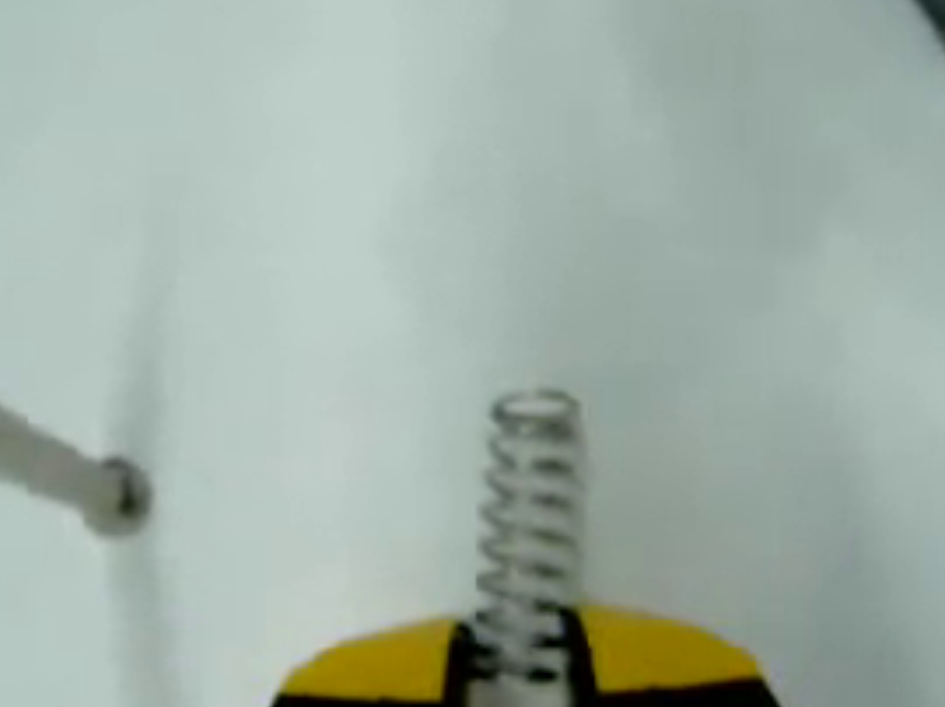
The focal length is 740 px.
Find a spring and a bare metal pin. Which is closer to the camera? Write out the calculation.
Spring: at (530, 512), depth ≈ 12.6 cm
Bare metal pin: at (26, 453), depth ≈ 10.2 cm
Compare the depths: 10.2 < 12.6
Closer: bare metal pin
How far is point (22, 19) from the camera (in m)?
0.217
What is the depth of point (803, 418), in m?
0.135
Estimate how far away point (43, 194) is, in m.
0.176
